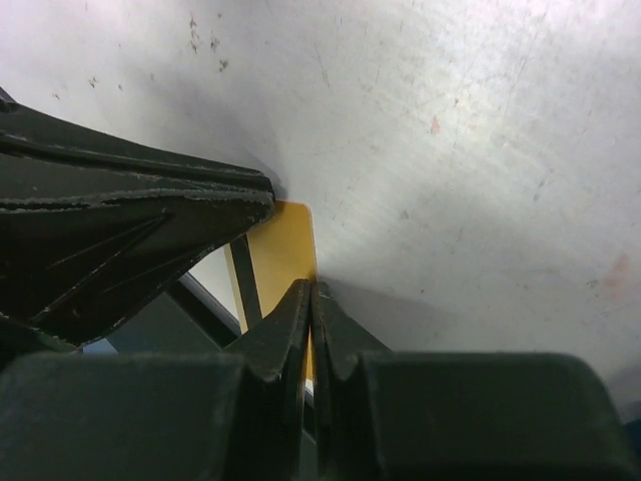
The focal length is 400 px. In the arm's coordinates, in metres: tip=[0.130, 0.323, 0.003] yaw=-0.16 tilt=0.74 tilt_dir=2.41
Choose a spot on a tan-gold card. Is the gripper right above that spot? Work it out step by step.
Tan-gold card: at (285, 250)
Spot straight below the gripper: (315, 285)
Gap right in the image ≈ -0.014 m
Gap up in the image ≈ 0.011 m
Image right, in the arm's axes = (cos(yaw), sin(yaw)) = (cos(-0.16), sin(-0.16)) = (0.987, -0.159)
Image up, in the arm's axes = (-sin(yaw), cos(yaw)) = (0.159, 0.987)
Move = gap right × image right + gap up × image up = -0.014 × (0.987, -0.159) + 0.011 × (0.159, 0.987) = (-0.012, 0.013) m
Target = tip + move = (0.130, 0.323) + (-0.012, 0.013) = (0.118, 0.336) m
Distance to move = √((-0.012)² + 0.013²) = 0.018 m
Lined up (within 0.02 m)? 0.018 < 0.02, so yes
